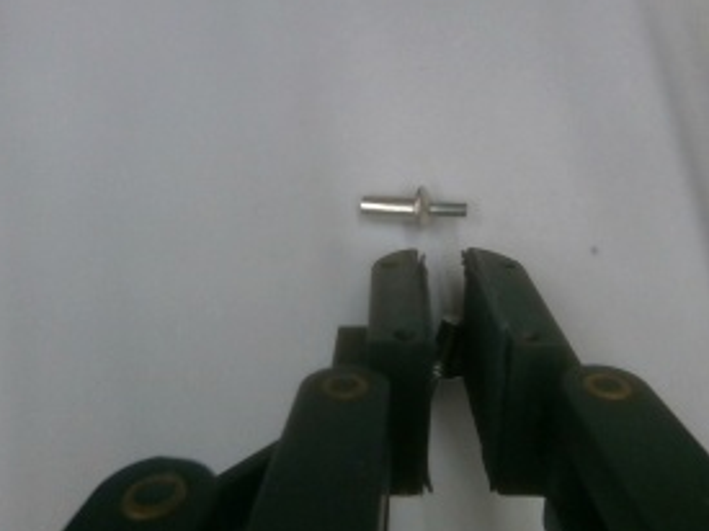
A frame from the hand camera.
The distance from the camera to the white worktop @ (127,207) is 12.4 centimetres.
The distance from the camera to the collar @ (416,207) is 11.5 centimetres.
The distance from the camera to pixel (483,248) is 11.4 centimetres.
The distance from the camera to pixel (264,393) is 11.5 centimetres.
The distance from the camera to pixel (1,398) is 12.1 centimetres.
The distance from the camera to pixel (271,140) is 12.3 centimetres.
